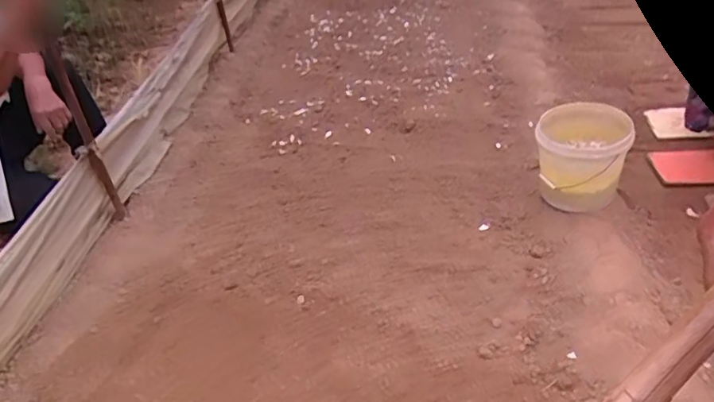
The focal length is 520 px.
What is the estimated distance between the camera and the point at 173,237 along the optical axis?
150.6 cm

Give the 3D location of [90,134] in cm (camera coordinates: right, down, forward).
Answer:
(-66.2, -16.5, 128.3)

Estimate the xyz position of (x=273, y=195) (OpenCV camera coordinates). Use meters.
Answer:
(-0.264, -0.019, 1.641)

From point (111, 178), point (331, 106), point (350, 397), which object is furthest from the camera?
point (331, 106)

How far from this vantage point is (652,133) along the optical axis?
1.615 meters

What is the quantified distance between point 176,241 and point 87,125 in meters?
0.411

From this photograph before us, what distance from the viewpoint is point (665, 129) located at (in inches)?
63.50

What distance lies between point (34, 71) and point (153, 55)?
3.269 feet

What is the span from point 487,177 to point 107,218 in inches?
44.13

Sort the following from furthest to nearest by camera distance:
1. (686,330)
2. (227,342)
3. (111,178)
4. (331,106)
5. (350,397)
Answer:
(331,106) > (111,178) > (227,342) > (350,397) > (686,330)

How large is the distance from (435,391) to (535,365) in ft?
0.742

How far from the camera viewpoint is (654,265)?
125.4 cm

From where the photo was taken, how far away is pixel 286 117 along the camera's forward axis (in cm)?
196.4

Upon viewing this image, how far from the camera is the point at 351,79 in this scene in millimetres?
2055

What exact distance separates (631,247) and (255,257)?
97.6 cm

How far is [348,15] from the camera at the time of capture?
2.533 metres

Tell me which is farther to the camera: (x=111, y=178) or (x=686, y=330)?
(x=111, y=178)

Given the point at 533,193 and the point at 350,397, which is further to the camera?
the point at 533,193

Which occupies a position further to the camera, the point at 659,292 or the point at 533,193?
the point at 533,193

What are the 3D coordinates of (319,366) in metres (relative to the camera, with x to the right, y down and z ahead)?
(-0.086, 0.379, 1.182)

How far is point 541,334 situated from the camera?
117.2 cm

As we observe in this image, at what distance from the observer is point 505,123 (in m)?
1.735

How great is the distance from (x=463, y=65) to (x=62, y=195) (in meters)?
1.499
